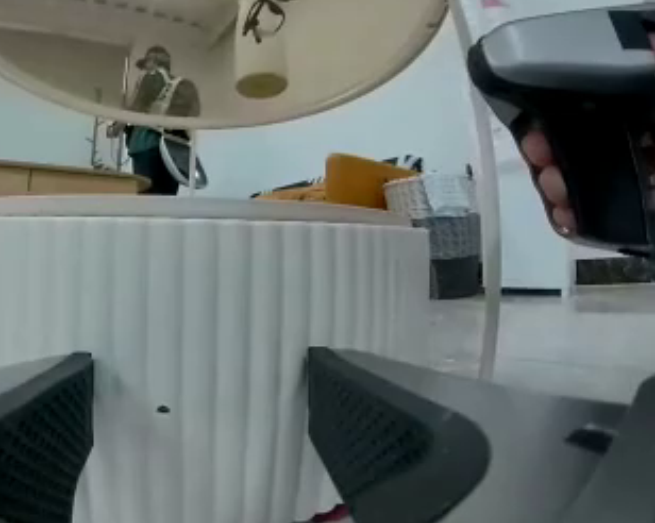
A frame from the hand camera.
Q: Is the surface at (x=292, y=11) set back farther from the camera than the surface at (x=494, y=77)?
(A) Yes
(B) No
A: A
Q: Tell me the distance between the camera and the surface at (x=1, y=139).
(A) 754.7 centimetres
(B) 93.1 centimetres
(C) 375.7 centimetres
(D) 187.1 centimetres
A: D
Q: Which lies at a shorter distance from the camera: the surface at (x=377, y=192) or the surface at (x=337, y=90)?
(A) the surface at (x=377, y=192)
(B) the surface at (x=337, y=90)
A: B
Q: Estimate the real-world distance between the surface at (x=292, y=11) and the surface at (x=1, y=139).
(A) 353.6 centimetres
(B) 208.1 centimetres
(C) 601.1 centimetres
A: A
